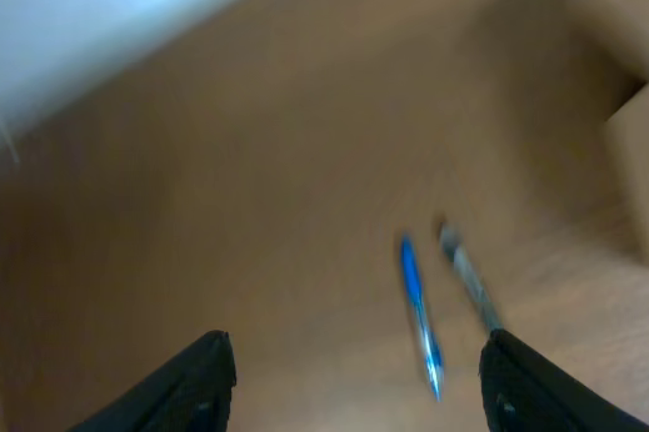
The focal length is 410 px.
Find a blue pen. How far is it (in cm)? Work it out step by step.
Pixel: (434, 365)
Edge pixels: (402, 240), (439, 387)
Span in the image = sqrt((439 - 402)**2 + (387 - 240)**2) = 152 px
Actual span ~ 13.3 cm
Distance from the camera = focal length * actual span / span in the image = 410 * 13.3 / 152 = 35.9 cm
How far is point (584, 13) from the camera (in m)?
0.349
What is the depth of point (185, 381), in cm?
7.0
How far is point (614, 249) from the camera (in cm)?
32.9
